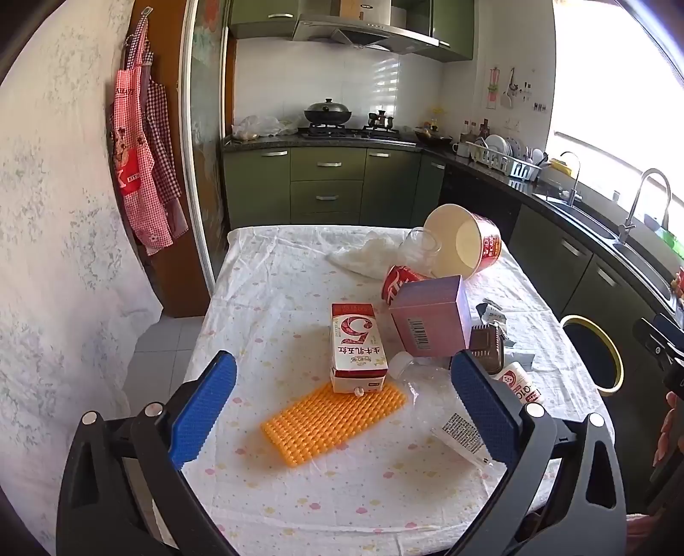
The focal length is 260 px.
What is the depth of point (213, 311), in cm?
35.0
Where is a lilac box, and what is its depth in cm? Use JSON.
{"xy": [431, 316], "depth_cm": 26.3}
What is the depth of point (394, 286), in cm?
34.7
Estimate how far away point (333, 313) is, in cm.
30.9
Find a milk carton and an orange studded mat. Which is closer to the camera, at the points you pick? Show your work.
Milk carton: at (356, 347), depth ≈ 26.5 cm
Orange studded mat: at (334, 423), depth ≈ 21.9 cm
Comparison: 21.9 < 26.5
Closer to the camera: orange studded mat
